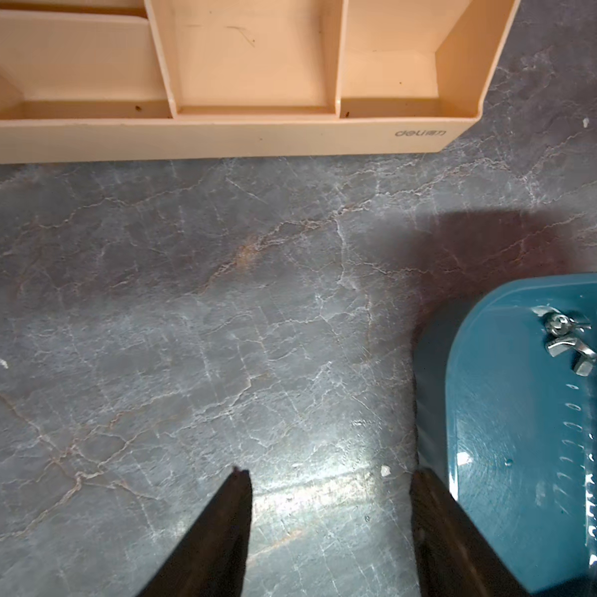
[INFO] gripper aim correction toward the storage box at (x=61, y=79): Left: 13 centimeters, then up: 10 centimeters
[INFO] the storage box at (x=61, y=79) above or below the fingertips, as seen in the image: Above
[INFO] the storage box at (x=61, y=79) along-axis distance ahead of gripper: 13 centimeters
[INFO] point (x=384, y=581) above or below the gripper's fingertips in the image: Below
